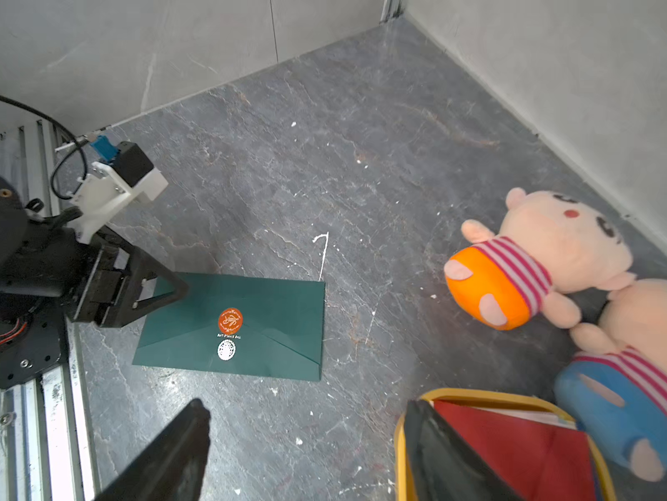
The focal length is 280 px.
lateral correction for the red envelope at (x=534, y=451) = right
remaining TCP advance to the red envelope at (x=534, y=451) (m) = 0.07
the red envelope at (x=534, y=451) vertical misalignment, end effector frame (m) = down 0.14
